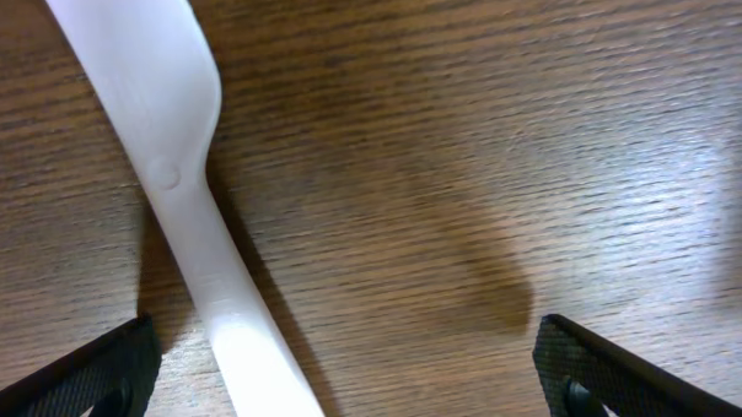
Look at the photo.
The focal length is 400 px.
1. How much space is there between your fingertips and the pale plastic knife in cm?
8.0 cm
